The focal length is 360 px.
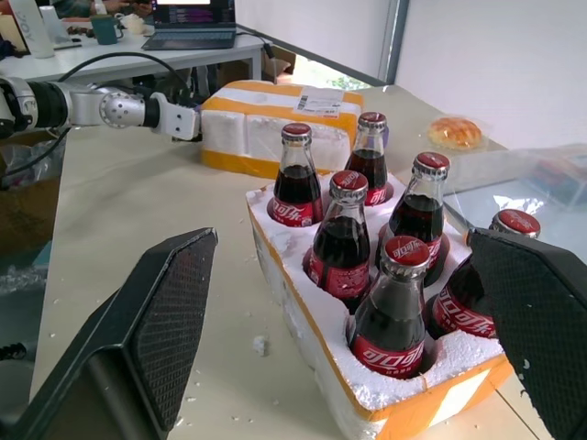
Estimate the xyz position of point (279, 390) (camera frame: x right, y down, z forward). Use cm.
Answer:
(-1.0, 15.8, 32.9)

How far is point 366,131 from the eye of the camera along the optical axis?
0.363 metres

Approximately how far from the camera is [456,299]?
0.881 feet

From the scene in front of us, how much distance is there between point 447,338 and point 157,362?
0.254 metres

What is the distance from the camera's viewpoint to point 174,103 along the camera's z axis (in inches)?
22.74

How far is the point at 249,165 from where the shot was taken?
601 mm

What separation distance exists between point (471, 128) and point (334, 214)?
55.8 centimetres

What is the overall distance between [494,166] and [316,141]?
30.4 cm

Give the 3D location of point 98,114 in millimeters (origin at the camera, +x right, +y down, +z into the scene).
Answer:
(-275, -151, 515)

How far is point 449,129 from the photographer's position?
696 mm

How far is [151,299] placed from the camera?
64 mm

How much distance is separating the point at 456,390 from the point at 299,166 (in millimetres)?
226

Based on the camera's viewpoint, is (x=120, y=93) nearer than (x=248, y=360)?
No

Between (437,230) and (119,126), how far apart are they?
1.539 feet

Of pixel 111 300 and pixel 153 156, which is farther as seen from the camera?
pixel 153 156

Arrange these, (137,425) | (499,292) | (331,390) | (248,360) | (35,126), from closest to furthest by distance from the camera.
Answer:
(137,425)
(499,292)
(331,390)
(248,360)
(35,126)

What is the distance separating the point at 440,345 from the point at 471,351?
0.072ft

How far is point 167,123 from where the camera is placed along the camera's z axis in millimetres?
572

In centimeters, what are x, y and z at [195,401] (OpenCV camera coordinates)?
(-8.4, 16.4, 32.1)

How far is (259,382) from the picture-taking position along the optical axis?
335mm

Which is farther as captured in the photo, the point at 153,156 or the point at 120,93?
the point at 153,156

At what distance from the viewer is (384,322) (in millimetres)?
231

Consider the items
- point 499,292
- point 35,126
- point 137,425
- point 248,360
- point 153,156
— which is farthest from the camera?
point 153,156
